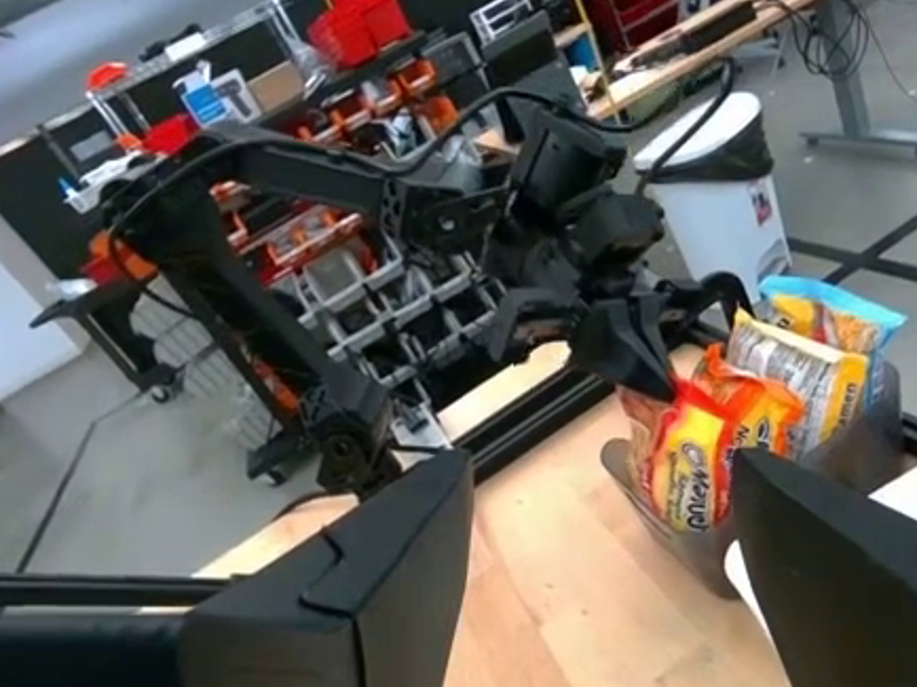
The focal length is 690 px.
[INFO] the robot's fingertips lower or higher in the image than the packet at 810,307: lower
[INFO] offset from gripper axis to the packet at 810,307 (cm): right 19.2 / down 8.7
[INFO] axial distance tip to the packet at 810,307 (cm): 38.8
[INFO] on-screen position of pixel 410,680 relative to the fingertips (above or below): below
